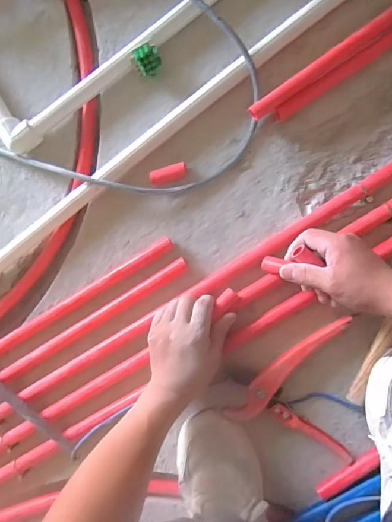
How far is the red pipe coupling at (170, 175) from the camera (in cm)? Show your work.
Endpoints: (149, 180), (187, 168)
Physical size ~ 5.6 cm
Apparent size = sqrt((187 - 149)**2 + (180 - 168)**2) = 40 px
Focal length ~ 370 px
Distance from the camera = focal length * physical size / apparent size = 370 * 5.6 / 40 = 51.8 cm
